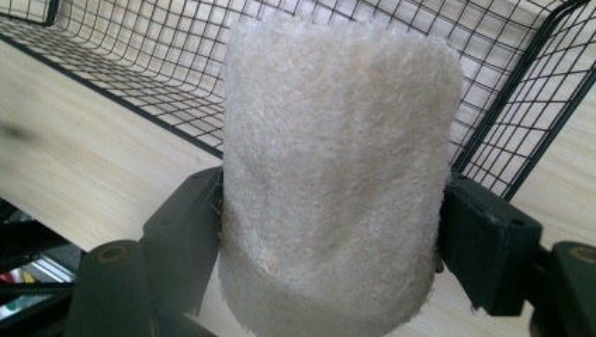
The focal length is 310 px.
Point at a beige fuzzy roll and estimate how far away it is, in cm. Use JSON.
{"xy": [342, 90], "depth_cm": 6.1}
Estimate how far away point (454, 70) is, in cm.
6.7
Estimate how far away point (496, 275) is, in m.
0.069
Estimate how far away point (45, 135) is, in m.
0.304
